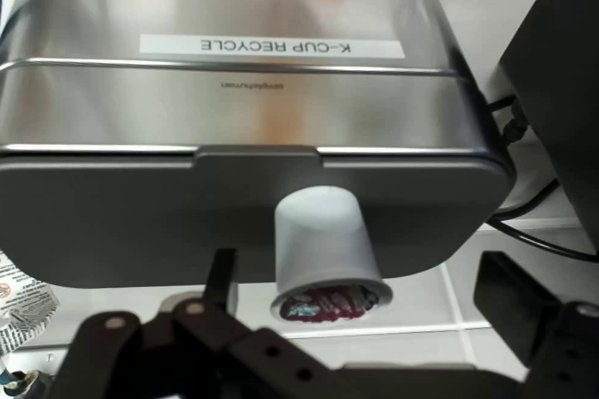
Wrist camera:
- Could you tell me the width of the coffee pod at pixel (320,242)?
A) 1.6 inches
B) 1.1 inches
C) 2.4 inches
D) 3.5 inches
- A
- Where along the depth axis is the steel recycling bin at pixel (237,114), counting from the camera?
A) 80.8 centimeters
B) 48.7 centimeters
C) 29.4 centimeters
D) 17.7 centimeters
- D
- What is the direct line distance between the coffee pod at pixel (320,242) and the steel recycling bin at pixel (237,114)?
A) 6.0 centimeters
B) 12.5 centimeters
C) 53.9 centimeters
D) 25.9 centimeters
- A
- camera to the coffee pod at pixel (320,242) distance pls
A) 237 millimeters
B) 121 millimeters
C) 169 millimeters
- C
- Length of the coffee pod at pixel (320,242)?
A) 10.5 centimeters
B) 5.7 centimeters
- B
